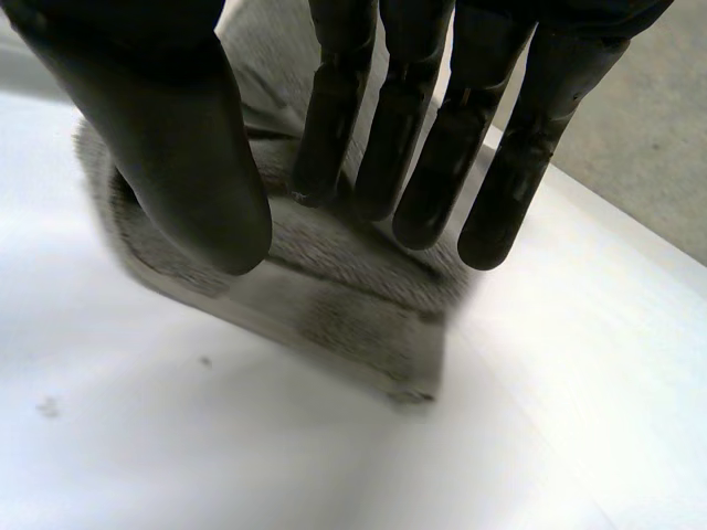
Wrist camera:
[request] Estimate how far from the lens the spot at pixel column 620, row 123 is. Report lengths in inches.
[reply] 26.8
[request] Does the spot at pixel column 615, row 98 fall at a range of less than 20 inches from the camera? (Y/N)
[reply] N
[request] Okay, the spot at pixel column 628, row 237 versus the spot at pixel column 335, row 65: which one's closer to the camera?
[reply] spot at pixel column 335, row 65
[request] Let me know whether the spot at pixel column 684, row 231 is farther from the camera than 57 inches. (Y/N)
[reply] N
[request] Roughly how far is the spot at pixel column 628, row 237 from the spot at pixel column 637, row 263 in the actual scene? Report lengths in inches.
[reply] 3.7
